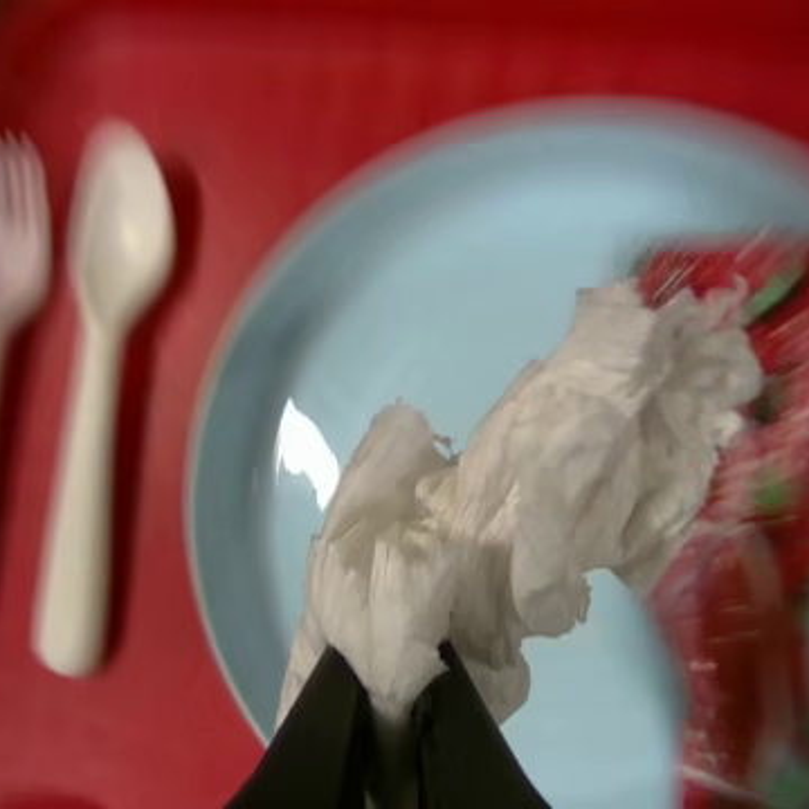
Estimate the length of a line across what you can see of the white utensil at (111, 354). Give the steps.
Real size ≈ 15.8 cm
Endpoints: (83, 672), (132, 128)
Size in the image = √((132 − 83)² + (672 − 128)²) = 546 px
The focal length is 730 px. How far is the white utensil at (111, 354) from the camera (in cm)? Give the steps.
Distance = focal length × real size / size in the image = 730 × 15.8 / 546 = 21.1 cm
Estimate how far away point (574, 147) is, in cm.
17.3
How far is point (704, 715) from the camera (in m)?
0.163
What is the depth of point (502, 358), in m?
0.185
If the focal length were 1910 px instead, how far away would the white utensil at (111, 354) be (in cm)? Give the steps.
Distance = focal length × real size / size in the image = 1910 × 15.8 / 546 = 55.3 cm
